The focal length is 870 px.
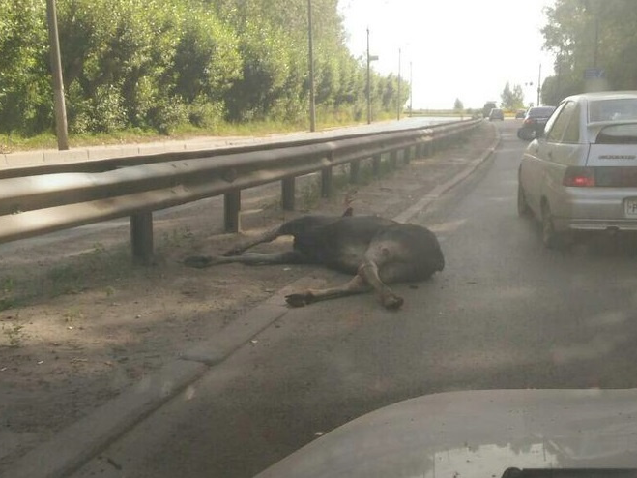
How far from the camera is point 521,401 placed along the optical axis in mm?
2847

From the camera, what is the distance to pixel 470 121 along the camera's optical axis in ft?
128

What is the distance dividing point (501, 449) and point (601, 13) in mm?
48546

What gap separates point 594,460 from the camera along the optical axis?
1.97 metres

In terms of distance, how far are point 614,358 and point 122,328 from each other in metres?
2.93

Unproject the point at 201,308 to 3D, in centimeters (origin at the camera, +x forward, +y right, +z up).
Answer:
(603, -81, -48)

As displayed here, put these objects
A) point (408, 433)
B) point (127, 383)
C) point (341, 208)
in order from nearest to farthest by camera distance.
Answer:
point (408, 433), point (127, 383), point (341, 208)

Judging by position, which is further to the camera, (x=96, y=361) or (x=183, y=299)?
(x=183, y=299)

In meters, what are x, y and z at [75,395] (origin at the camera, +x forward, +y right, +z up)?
(4.22, -1.17, -0.75)

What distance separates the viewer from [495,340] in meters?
5.27

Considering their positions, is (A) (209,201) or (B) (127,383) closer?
(B) (127,383)

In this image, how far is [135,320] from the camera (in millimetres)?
5630

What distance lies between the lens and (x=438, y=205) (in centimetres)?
1228

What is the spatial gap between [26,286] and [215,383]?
2473 mm

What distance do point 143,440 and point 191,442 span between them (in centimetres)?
21

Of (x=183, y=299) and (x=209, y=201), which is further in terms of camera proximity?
(x=209, y=201)

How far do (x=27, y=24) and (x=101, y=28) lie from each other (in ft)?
15.8

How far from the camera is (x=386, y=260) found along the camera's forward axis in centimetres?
662

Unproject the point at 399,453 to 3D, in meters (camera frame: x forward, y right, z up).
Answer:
(2.24, 0.21, -0.55)

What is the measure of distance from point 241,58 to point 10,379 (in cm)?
4079

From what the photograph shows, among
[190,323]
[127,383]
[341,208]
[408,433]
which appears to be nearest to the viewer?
[408,433]

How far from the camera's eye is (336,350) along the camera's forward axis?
5112mm

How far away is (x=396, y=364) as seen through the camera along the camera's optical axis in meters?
4.80
